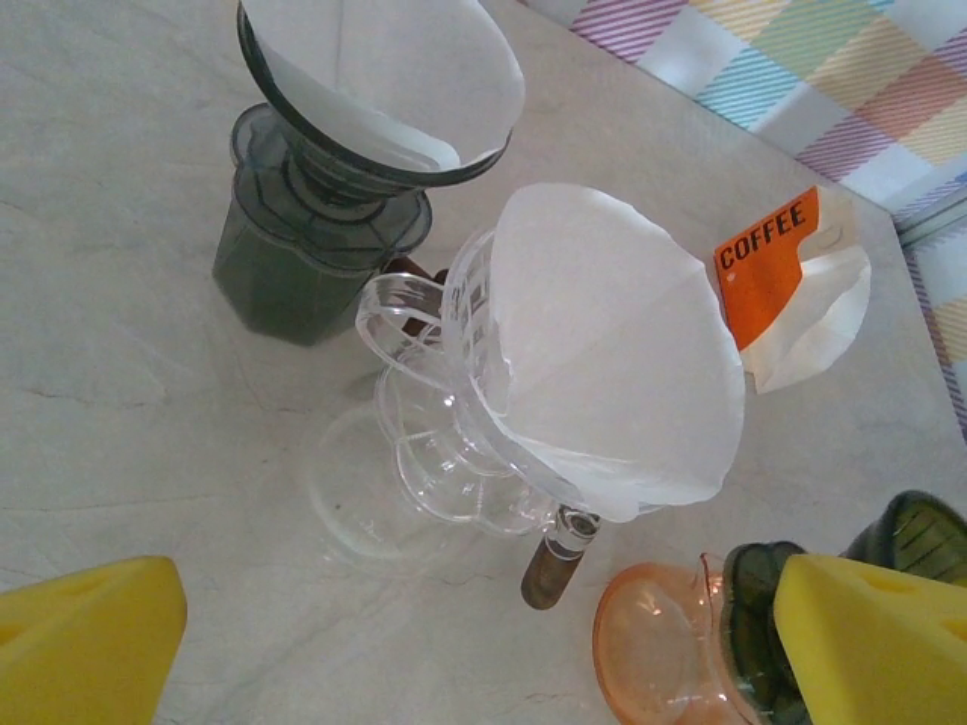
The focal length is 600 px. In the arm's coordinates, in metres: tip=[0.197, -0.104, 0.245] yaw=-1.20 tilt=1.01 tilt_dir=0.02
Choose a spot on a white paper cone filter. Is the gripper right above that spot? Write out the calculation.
White paper cone filter: at (620, 349)
Where the gripper would land: (235, 638)
Offset right in the image ~ 0.080 m
Offset up in the image ~ 0.085 m
Image right, in the arm's axes = (cos(yaw), sin(yaw)) = (cos(-1.20), sin(-1.20)) = (0.362, -0.932)
Image up, in the arm's axes = (-sin(yaw), cos(yaw)) = (0.932, 0.362)
Move = offset right * image right + offset up * image up = 0.080 * (0.362, -0.932) + 0.085 * (0.932, 0.362) = (0.108, -0.044) m
Goal = tip + move = (0.197, -0.104) + (0.108, -0.044) = (0.305, -0.148) m
Length of the move = sqrt(0.108**2 + (-0.044)**2) = 0.117 m
Lined up (within 0.02 m)? 0.117 >= 0.02, so no
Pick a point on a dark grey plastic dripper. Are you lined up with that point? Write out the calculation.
Dark grey plastic dripper: at (308, 225)
Where the gripper would land: (235, 638)
Offset right in the image ~ -0.012 m (as if seen from straight overhead; perspective puts the point's pixel right of the landing spot)
Offset up in the image ~ 0.162 m
Image right, in the arm's axes = (cos(yaw), sin(yaw)) = (cos(-1.20), sin(-1.20)) = (0.362, -0.932)
Image up, in the arm's axes = (-sin(yaw), cos(yaw)) = (0.932, 0.362)
Move = offset right * image right + offset up * image up = -0.012 * (0.362, -0.932) + 0.162 * (0.932, 0.362) = (0.147, 0.070) m
Goal = tip + move = (0.197, -0.104) + (0.147, 0.070) = (0.344, -0.034) m
Length of the move = sqrt(0.147**2 + 0.070**2) = 0.163 m
Lined up (within 0.02 m)? 0.163 >= 0.02, so no
